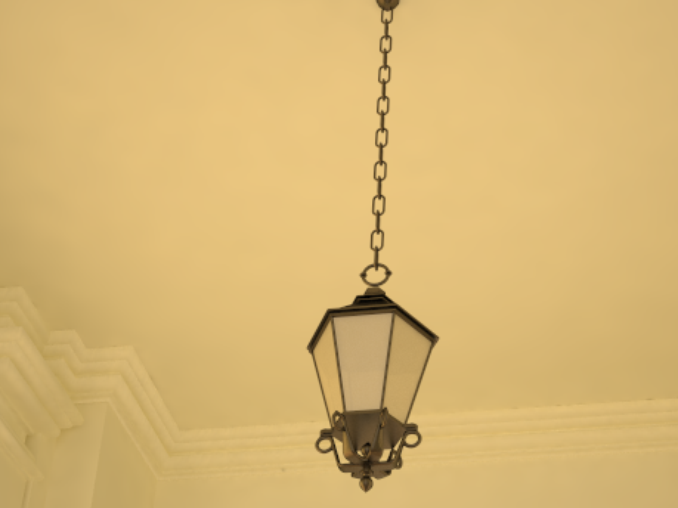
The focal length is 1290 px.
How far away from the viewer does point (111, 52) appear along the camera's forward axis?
255 inches

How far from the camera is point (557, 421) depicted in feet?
28.0

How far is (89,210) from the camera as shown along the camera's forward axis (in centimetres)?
734

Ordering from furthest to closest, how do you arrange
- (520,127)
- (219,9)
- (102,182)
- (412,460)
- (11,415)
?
(412,460) → (11,415) → (102,182) → (520,127) → (219,9)

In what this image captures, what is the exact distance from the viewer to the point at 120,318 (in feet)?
26.4

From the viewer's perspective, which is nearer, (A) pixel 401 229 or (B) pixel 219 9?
(B) pixel 219 9

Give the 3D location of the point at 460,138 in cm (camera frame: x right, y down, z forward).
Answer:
(61, -57, 677)

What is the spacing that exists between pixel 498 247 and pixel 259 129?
152 cm

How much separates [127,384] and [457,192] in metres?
2.65

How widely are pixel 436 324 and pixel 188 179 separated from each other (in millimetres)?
1802

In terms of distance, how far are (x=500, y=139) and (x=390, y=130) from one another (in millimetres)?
553

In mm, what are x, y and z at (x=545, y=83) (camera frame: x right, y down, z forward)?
(993, -795, 6474)

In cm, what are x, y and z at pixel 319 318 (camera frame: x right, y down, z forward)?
(-12, 39, 795)

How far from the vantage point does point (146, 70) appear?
21.5 feet

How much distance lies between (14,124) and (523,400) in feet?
12.0

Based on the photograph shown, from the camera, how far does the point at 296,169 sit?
23.0 ft

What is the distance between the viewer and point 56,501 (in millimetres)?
7861

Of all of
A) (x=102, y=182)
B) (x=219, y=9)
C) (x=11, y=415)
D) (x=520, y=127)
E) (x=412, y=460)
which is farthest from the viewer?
(x=412, y=460)

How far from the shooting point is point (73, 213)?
736 centimetres

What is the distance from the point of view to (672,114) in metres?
6.57

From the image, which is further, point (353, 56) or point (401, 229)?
point (401, 229)

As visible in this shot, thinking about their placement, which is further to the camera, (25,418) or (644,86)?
(25,418)

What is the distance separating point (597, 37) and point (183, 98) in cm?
201
